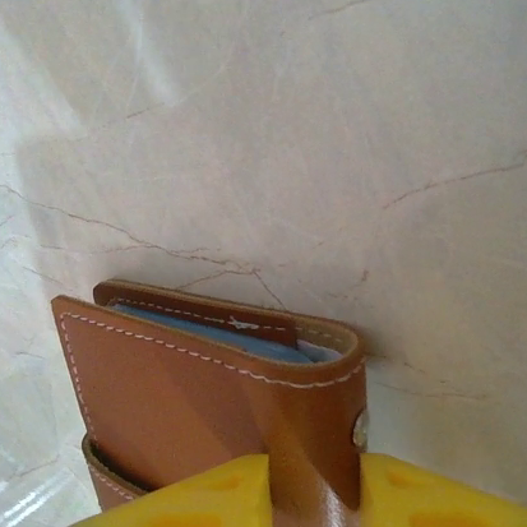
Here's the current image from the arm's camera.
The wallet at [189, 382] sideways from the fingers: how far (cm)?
2.4 cm to the left
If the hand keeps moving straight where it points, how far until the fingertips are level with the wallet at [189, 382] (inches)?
0.4 in
